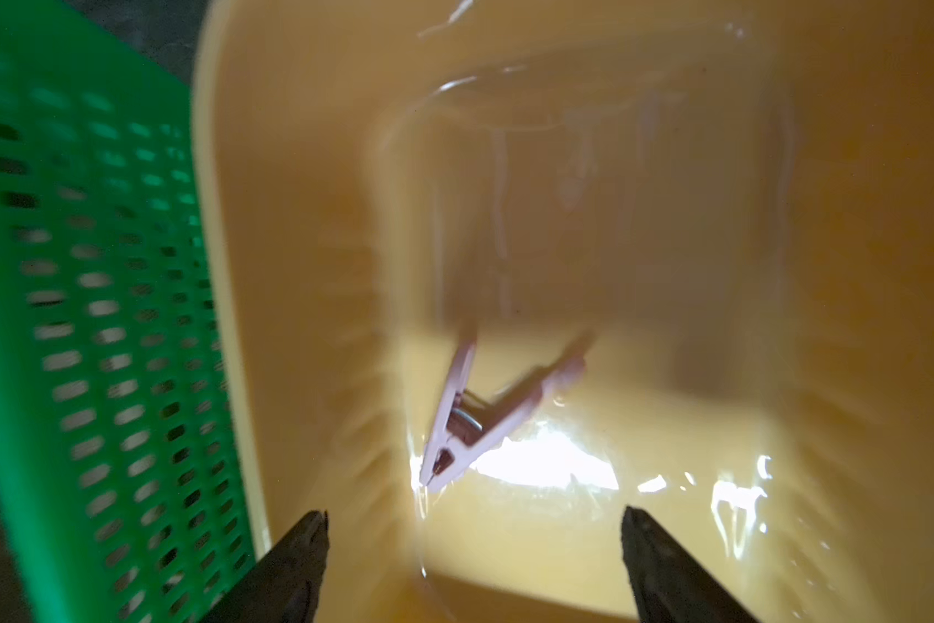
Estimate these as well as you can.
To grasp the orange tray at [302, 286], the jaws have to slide left.
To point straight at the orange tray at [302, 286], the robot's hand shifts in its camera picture up.
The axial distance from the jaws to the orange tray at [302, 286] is 42 mm.
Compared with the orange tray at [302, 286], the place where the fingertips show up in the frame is lower.
